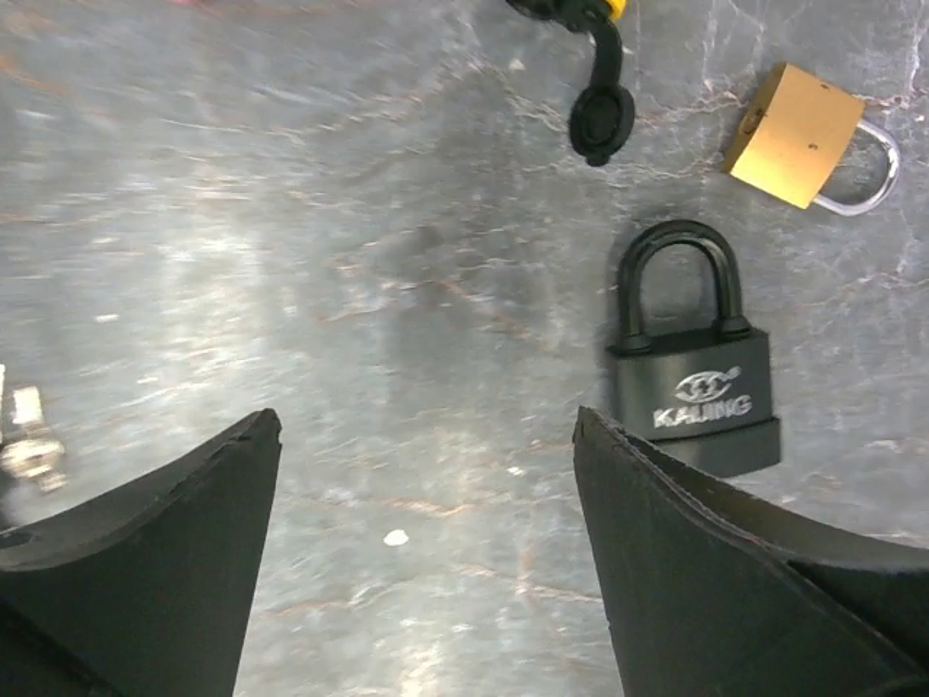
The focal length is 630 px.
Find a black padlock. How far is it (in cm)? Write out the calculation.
Pixel: (693, 376)
Edge pixels: (615, 359), (767, 340)
Apparent size = sqrt((767 - 615)^2 + (359 - 340)^2) = 153 px
Physical size ≈ 5.0 cm
Distance = focal length * physical size / apparent size = 630 * 5.0 / 153 = 20.6 cm
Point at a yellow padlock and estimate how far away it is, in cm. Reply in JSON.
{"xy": [803, 119], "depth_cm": 19.7}
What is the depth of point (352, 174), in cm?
21.1
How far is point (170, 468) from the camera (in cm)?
10.6
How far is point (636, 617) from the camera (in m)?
0.106
